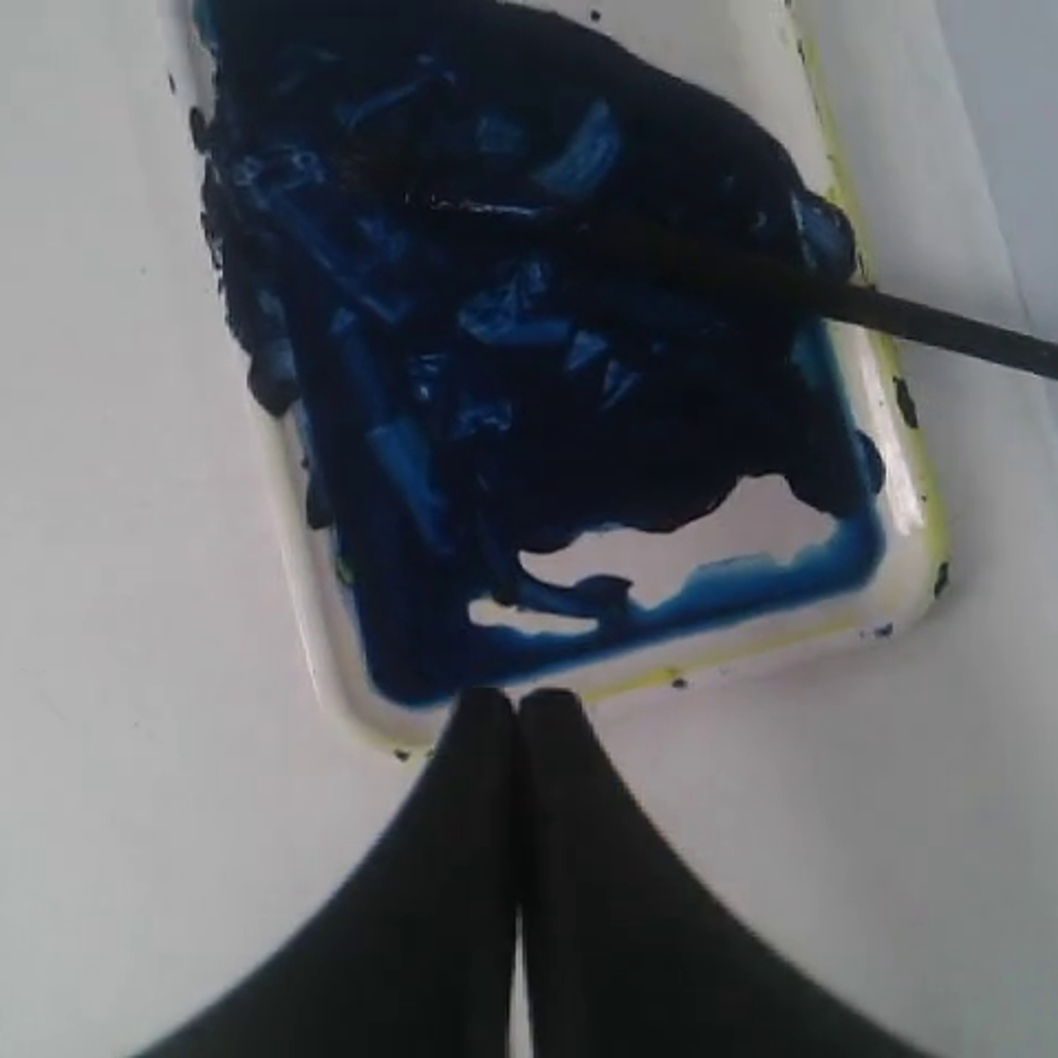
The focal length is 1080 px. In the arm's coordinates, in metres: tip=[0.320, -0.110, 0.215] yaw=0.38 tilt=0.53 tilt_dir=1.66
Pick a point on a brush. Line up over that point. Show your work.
Brush: pixel (990, 340)
Where the gripper would land: (397, 689)
Error right in the picture ≈ 0.177 m
Error up in the picture ≈ 0.105 m
Picture right, in the arm's axes = (cos(yaw), sin(yaw)) = (cos(0.38), sin(0.38)) = (0.929, 0.371)
Picture up, in the arm's axes = (-sin(yaw), cos(yaw)) = (-0.371, 0.929)
Move = error right * picture right + error up * picture up = 0.177 * (0.929, 0.371) + 0.105 * (-0.371, 0.929) = (0.125, 0.163) m
Target = tip + move = (0.320, -0.110) + (0.125, 0.163) = (0.445, 0.053) m
Distance to move = sqrt(0.125^2 + 0.163^2) = 0.205 m
Lined up before moving (within 0.02 m)? 0.205 >= 0.02, so no
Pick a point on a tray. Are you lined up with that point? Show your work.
Tray: pixel (311, 640)
Where the gripper would land: (397, 689)
Error right in the picture ≈ -0.025 m
Error up in the picture ≈ 0.014 m
Picture right, in the arm's axes = (cos(yaw), sin(yaw)) = (cos(0.38), sin(0.38)) = (0.929, 0.371)
Picture up, in the arm's axes = (-sin(yaw), cos(yaw)) = (-0.371, 0.929)
Move = error right * picture right + error up * picture up = -0.025 * (0.929, 0.371) + 0.014 * (-0.371, 0.929) = (-0.028, 0.004) m
Target = tip + move = (0.320, -0.110) + (-0.028, 0.004) = (0.292, -0.106) m
Distance to move = sqrt((-0.028)^2 + 0.004^2) = 0.028 m
Lined up (within 0.02 m)? 0.028 >= 0.02, so no
